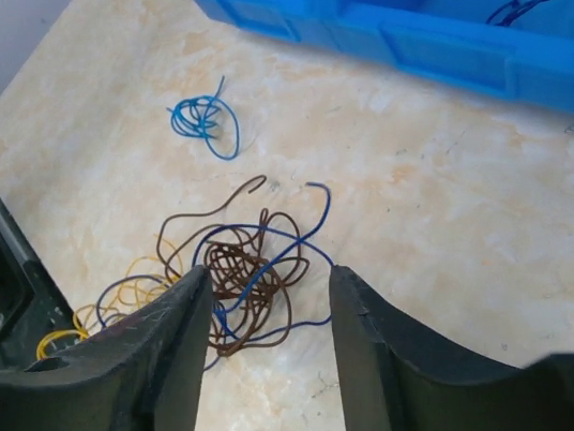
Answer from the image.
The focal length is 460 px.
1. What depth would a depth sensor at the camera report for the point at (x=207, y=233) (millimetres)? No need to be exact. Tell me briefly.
The depth at the point at (x=207, y=233) is 316 mm.
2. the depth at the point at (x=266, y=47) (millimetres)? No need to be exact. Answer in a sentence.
The picture puts the point at (x=266, y=47) at a depth of 369 mm.
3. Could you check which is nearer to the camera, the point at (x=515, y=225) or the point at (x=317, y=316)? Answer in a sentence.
Of the point at (x=515, y=225) and the point at (x=317, y=316), the shallower in depth is the point at (x=515, y=225).
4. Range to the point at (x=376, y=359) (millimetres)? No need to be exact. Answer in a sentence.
The camera is separated from the point at (x=376, y=359) by 83 mm.
